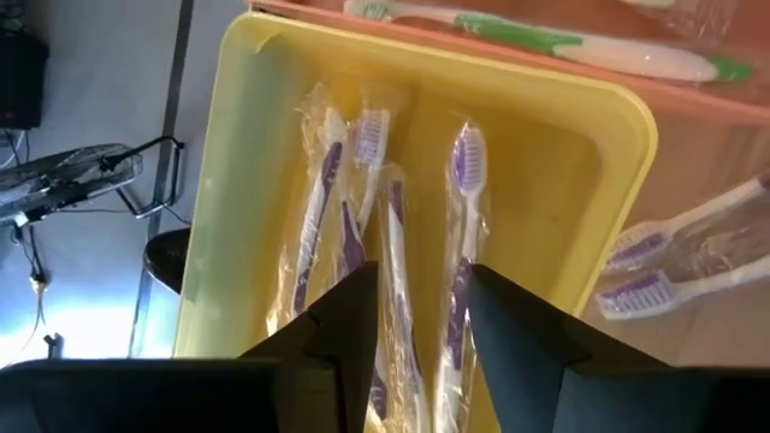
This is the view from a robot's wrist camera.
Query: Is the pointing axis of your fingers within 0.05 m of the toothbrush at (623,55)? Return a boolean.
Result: false
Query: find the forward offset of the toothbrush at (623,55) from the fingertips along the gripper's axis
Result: approximately 0.070 m
